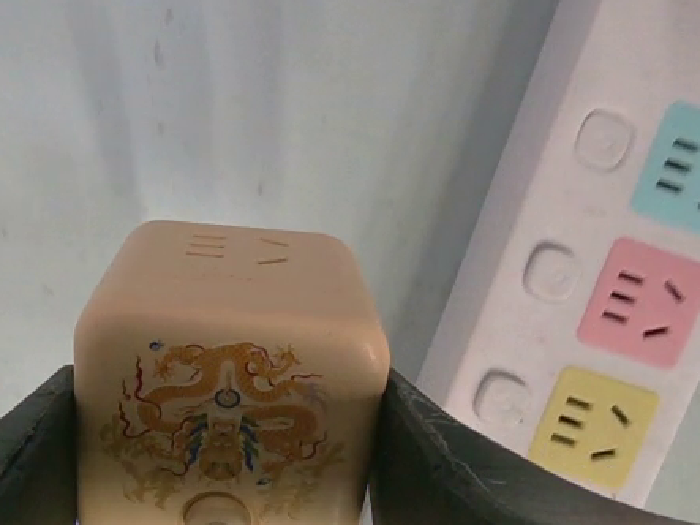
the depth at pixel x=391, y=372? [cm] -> 13.4 centimetres.
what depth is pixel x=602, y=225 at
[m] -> 0.218 metres.
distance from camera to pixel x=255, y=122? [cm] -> 22.8 centimetres.
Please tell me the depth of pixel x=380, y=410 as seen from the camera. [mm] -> 124 millimetres.
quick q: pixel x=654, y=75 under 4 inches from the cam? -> No.
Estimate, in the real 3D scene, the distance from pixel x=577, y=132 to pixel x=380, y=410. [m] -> 0.126 metres.
